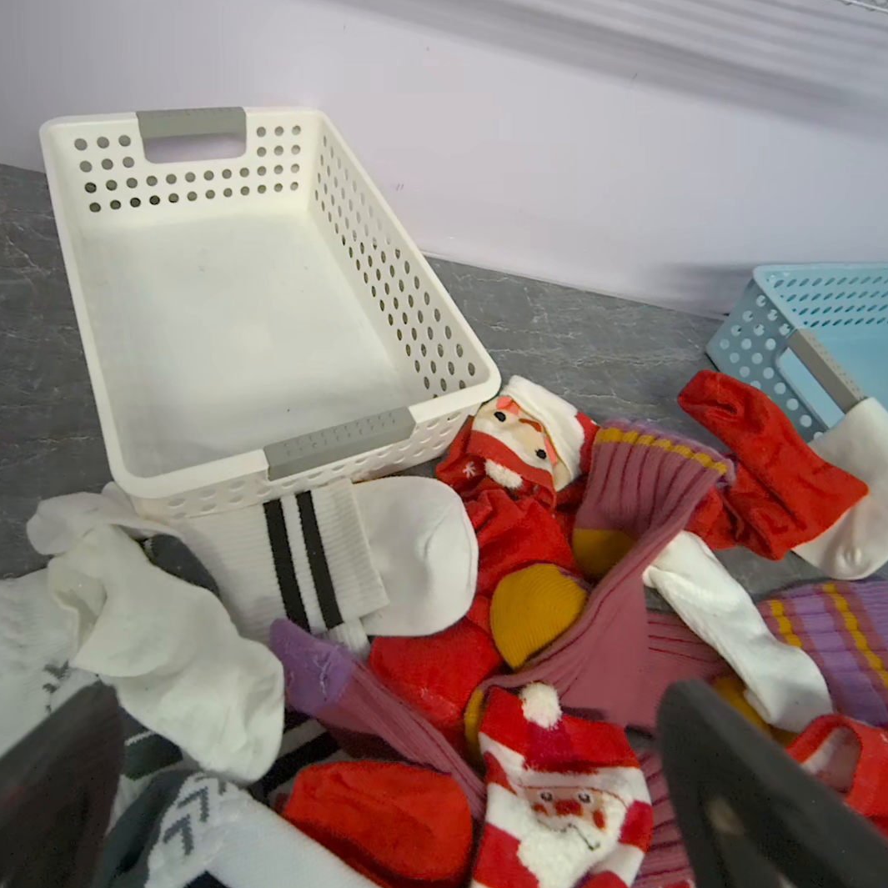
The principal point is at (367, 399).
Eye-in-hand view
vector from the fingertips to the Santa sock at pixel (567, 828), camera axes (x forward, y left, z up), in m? (0.133, -0.077, -0.113)
